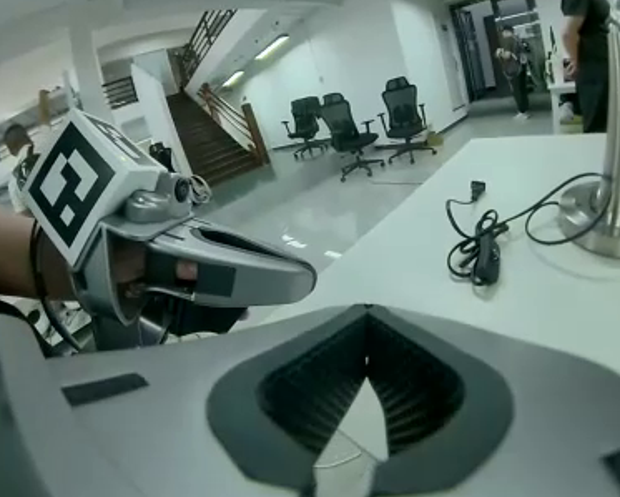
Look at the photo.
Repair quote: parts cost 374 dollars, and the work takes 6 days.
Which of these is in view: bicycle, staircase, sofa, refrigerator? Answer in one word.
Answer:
Staircase
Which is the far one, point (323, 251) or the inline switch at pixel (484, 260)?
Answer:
Point (323, 251)
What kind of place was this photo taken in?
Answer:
It looks like an indoor office or lab space with a shiny floor, white walls and a staircase.
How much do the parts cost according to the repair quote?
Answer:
The parts cost 374 dollars.
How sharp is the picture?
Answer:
The picture is somewhat soft and low in detail, especially in the background.
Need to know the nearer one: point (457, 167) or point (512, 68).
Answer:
Point (457, 167)
